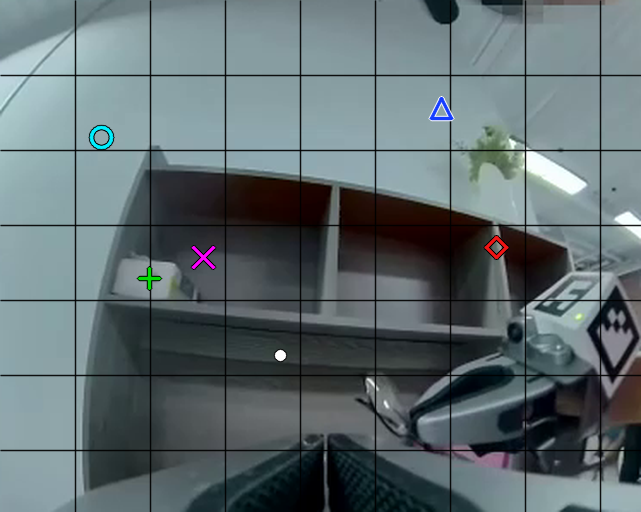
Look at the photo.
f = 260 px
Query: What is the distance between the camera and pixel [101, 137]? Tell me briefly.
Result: 55.9 cm.
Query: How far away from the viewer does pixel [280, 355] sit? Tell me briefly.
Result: 40.4 cm from the camera.
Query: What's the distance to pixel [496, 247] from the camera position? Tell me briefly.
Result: I'd say 42.3 cm.
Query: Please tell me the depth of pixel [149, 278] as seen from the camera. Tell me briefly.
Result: Around 31.3 cm.
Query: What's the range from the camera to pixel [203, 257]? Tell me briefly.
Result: Its depth is about 45.7 cm.
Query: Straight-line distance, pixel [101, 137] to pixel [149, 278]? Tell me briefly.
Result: roughly 56.0 cm
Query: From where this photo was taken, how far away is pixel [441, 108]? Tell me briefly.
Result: Close to 79.4 cm.
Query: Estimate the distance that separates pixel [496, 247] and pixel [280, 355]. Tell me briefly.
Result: 43.0 cm or so.
